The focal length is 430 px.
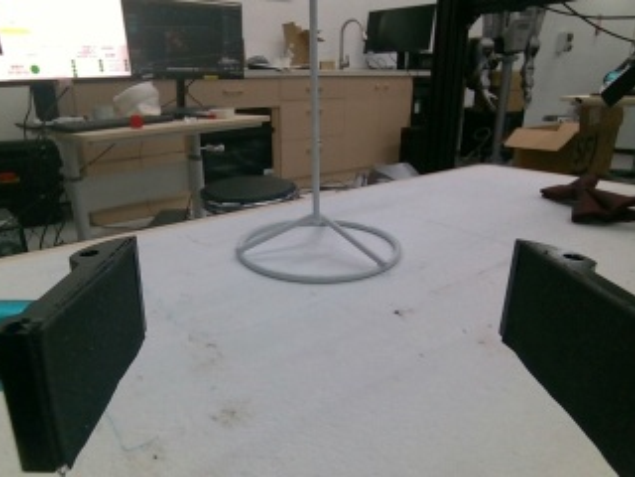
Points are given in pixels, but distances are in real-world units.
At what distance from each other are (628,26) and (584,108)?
8.396ft

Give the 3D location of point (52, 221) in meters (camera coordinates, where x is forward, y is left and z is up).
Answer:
(2.282, 1.491, 0.095)

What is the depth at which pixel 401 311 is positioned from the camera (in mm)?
274

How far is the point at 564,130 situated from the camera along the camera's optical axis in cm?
226.7

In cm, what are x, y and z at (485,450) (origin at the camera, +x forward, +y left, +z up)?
(17.3, -6.5, -8.2)

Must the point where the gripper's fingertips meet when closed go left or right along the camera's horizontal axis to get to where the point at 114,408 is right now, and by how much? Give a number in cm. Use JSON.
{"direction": "left", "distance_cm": 9.1}

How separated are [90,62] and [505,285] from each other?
166.4 centimetres

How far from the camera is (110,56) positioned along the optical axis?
5.043ft

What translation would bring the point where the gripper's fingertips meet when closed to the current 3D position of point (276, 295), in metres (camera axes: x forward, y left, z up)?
(0.178, 0.028, -0.032)

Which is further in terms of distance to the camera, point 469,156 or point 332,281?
point 469,156

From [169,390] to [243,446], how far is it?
51mm

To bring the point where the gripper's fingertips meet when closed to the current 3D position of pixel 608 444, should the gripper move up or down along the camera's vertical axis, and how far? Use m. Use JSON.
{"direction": "down", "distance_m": 0.026}

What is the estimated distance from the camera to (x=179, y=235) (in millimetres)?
398

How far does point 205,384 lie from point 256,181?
1260mm

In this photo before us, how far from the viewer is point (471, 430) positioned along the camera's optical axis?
183 millimetres

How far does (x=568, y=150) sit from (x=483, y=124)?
5.145ft

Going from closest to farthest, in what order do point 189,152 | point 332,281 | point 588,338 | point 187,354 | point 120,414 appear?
1. point 588,338
2. point 120,414
3. point 187,354
4. point 332,281
5. point 189,152

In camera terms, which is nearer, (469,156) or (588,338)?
(588,338)

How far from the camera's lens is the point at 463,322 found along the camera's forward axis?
262 millimetres

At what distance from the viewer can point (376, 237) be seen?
0.40m

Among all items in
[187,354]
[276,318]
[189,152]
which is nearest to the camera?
[187,354]

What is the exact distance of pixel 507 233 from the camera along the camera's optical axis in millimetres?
417

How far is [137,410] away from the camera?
0.606 ft

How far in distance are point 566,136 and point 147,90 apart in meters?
1.96

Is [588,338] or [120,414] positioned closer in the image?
[588,338]

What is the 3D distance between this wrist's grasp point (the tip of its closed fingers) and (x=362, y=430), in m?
0.10

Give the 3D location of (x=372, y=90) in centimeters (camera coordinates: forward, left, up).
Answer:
(335.9, -41.3, 114.2)
